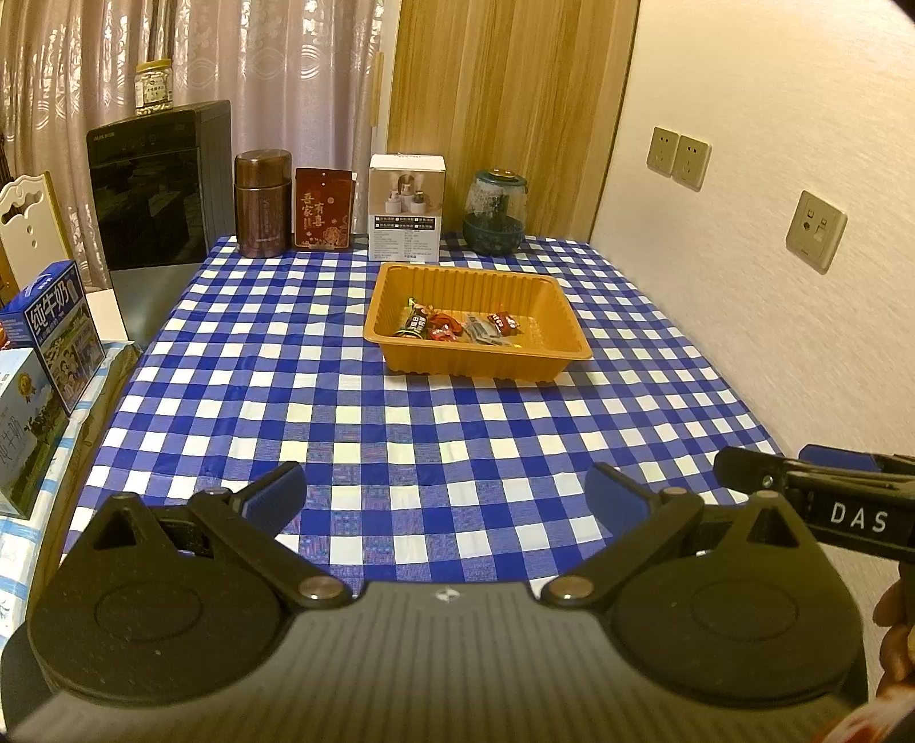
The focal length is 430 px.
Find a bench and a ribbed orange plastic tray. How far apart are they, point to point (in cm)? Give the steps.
Bench: at (401, 446), depth ~ 43.8 cm
Ribbed orange plastic tray: at (564, 355), depth ~ 49.4 cm
Gap across the image ~ 21.0 cm
Depth gap = 49.4 - 43.8 = 5.6 cm
Total distance = sqrt(gap across the image**2 + depth gap**2) = sqrt(21.0**2 + 5.6**2) = 21.7 cm
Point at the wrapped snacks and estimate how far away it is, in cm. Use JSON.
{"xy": [458, 327], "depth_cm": 61.0}
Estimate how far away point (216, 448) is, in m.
0.390
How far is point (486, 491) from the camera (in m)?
0.399
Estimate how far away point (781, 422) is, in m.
0.475
